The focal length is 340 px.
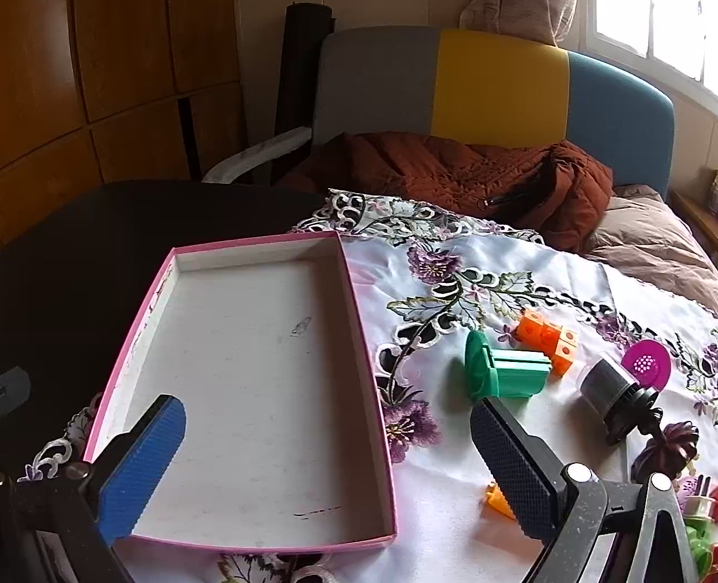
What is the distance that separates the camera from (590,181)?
55.6cm

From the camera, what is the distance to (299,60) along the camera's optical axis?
96.1 centimetres

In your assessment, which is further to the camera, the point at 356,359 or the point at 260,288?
the point at 260,288

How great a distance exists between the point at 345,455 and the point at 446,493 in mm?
68

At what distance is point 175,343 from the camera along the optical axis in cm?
26.5

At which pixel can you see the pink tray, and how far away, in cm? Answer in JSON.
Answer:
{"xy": [375, 387], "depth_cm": 20.8}

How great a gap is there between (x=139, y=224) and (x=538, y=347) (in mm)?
571

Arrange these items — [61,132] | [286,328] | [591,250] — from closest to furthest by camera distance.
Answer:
1. [286,328]
2. [591,250]
3. [61,132]

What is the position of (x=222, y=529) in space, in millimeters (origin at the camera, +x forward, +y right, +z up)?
(151, -75, -138)

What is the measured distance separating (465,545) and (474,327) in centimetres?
18.5

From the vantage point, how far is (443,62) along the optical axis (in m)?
0.774

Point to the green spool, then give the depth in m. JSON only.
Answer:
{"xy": [506, 373], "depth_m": 0.218}

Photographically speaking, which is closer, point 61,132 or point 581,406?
point 581,406

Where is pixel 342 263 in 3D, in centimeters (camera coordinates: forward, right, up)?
(32.4, -1.6, 2.7)

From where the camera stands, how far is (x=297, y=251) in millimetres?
360

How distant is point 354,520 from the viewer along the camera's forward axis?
0.162 meters

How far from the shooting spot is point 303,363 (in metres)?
0.256

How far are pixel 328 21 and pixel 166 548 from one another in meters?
1.352

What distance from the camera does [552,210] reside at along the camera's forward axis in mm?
567
